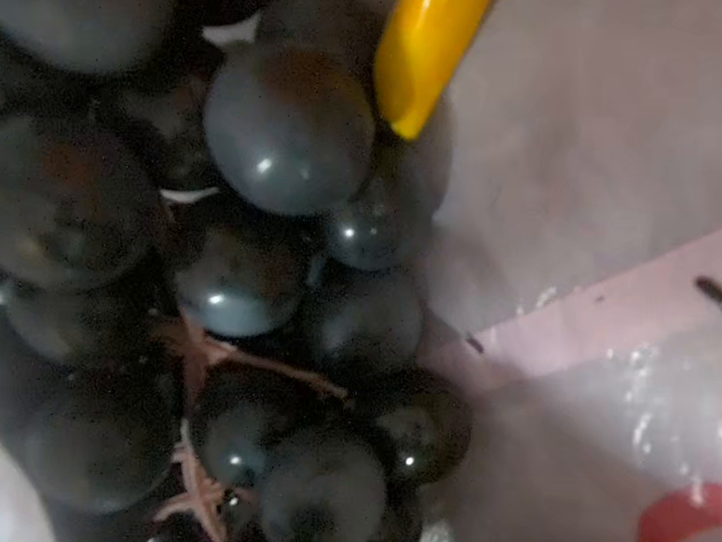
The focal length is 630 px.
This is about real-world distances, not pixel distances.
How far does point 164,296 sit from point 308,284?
0.02 meters

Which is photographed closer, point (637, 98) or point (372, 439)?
point (637, 98)

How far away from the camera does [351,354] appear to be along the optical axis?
0.10 metres

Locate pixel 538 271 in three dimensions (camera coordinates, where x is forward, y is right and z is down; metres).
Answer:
(0.091, 0.027, 0.000)

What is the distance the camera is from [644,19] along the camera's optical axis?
0.07 meters

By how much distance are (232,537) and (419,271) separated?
5.0 cm

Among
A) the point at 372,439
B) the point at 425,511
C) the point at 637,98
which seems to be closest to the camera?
the point at 637,98

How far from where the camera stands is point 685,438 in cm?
8.0

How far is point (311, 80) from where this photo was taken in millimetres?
81

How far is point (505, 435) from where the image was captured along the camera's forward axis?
0.339ft

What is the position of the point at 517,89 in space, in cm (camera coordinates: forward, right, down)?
(8.6, 2.2, -2.3)

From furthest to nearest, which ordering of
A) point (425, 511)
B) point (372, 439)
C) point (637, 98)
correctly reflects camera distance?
point (425, 511) → point (372, 439) → point (637, 98)

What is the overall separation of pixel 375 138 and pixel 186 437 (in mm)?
56

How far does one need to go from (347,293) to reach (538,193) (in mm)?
32

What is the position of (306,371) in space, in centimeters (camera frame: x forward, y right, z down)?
(10.3, -0.8, 1.5)

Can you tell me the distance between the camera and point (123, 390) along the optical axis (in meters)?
0.10

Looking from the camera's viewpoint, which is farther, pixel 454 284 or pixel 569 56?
pixel 454 284

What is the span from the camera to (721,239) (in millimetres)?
71

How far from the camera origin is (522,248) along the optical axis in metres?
0.09

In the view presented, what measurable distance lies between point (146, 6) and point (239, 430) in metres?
0.05

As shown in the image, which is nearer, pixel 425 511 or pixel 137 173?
pixel 137 173

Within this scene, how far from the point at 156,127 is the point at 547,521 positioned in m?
0.08

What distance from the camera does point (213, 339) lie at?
10.8 centimetres
